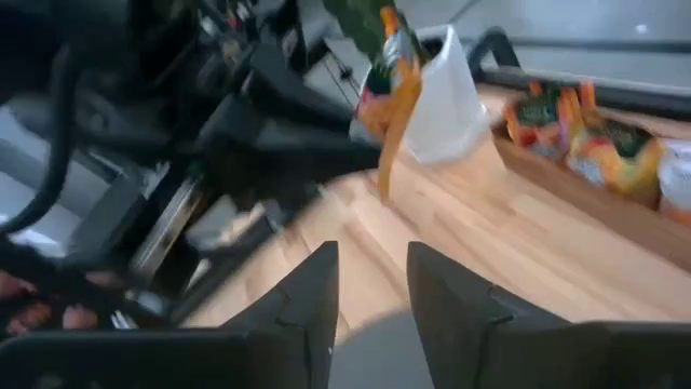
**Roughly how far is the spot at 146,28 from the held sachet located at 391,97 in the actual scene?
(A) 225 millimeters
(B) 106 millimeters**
B

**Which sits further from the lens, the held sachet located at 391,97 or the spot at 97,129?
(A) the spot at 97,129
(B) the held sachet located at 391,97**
A

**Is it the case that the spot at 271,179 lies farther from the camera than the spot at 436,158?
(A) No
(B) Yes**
A

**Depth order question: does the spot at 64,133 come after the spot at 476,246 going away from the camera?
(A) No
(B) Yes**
A

